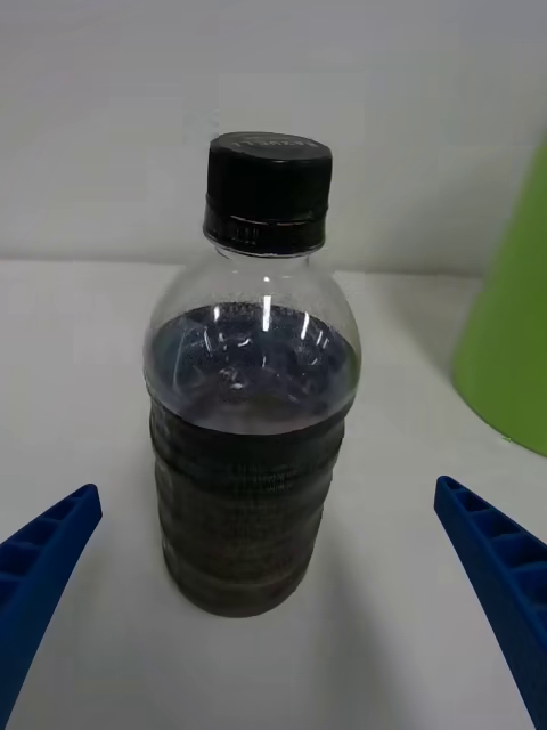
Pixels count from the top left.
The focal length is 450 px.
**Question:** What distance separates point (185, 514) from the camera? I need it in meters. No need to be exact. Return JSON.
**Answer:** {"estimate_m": 0.16}

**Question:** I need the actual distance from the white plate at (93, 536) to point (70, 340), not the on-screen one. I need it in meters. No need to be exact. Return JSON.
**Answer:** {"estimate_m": null}

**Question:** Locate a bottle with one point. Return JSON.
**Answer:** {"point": [252, 428]}

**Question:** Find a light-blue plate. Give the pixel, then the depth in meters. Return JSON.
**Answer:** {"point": null, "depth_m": null}

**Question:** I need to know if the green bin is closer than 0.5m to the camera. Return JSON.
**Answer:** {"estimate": true}

